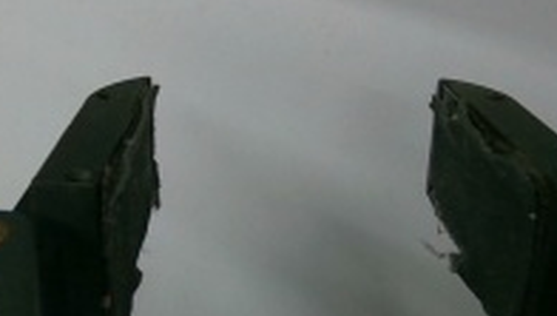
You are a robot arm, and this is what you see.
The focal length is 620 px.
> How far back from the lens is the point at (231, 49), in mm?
155 mm or so.
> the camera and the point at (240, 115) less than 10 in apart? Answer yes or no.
Yes.
